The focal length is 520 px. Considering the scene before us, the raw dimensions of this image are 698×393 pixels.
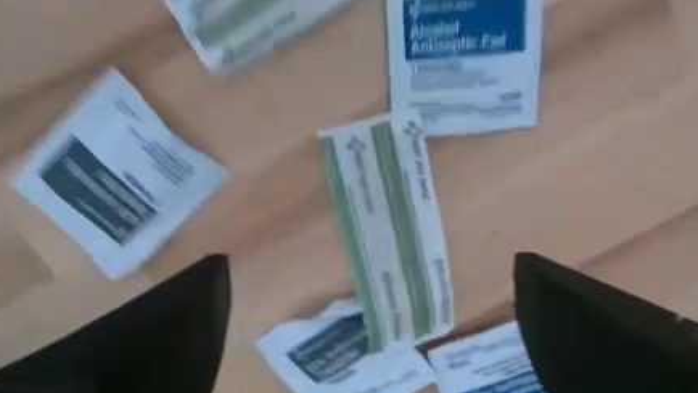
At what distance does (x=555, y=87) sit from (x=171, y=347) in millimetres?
152

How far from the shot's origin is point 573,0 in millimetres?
169

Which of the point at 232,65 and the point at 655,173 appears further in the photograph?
the point at 655,173

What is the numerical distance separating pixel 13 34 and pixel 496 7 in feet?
0.498

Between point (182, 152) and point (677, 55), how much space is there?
170 mm

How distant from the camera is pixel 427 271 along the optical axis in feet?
0.635

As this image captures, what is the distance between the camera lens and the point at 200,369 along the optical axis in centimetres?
8.7

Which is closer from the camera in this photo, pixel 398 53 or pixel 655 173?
pixel 398 53

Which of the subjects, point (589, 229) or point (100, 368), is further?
point (589, 229)

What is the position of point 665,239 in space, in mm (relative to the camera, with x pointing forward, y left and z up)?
(200, -119, -16)

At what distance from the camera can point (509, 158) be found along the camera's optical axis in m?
0.184

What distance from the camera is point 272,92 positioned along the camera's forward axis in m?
0.169

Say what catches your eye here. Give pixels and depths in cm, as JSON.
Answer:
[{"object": "greenish strip", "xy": [391, 231], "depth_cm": 18.7}]

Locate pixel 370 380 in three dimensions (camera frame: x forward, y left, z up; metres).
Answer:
(0.206, -0.008, -0.072)

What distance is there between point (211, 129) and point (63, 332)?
0.096 metres

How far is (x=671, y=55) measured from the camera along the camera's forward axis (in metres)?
0.178

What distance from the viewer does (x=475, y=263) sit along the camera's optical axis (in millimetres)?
196

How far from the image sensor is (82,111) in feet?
0.537
